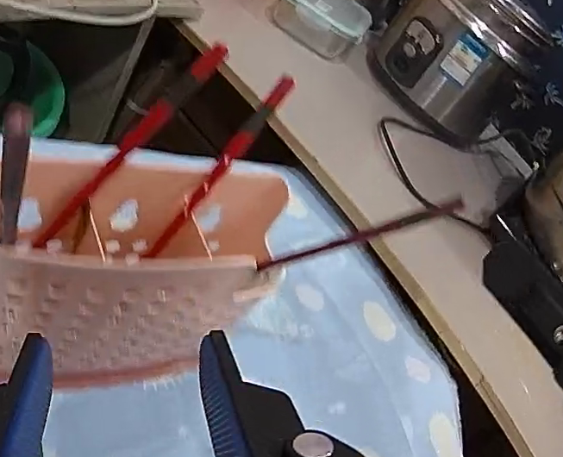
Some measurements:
### camera distance: pixel (367, 396) less than pixel (177, 76)? Reply YES or NO.
YES

### camera to pixel (184, 395) distance pls
(Unit: meters)
approx. 0.366 m

### Verify: pixel (238, 78) has smaller depth from the camera than pixel (180, 172). Reply YES or NO.
NO

### Checking: how far is pixel (492, 341) from my camera right now in meters?
approx. 0.581 m

### Compute the depth of pixel (366, 253) in camera coordinates. (Unit: meters)
approx. 0.607 m

